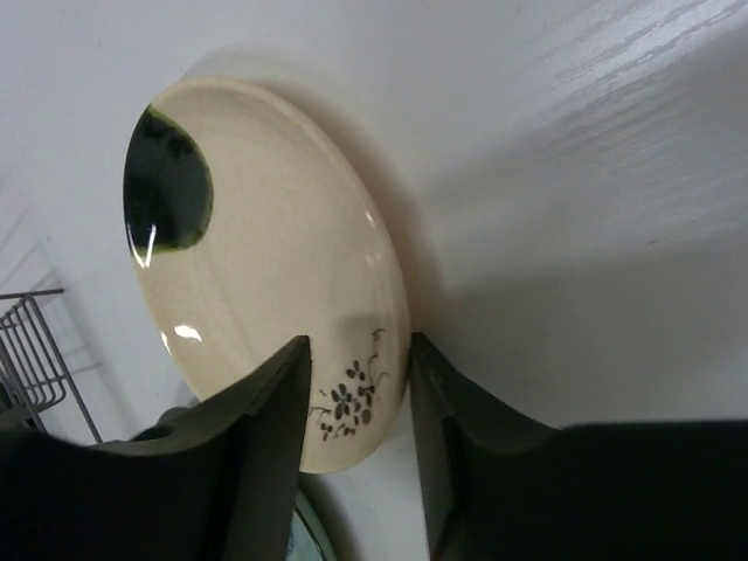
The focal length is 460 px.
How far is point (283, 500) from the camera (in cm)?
10.2
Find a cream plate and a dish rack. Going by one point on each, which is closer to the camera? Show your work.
Cream plate: at (261, 246), depth ≈ 17.3 cm
Dish rack: at (35, 374), depth ≈ 47.8 cm
Comparison: 17.3 < 47.8
Closer: cream plate
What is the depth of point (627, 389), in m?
0.12
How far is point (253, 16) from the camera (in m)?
0.15
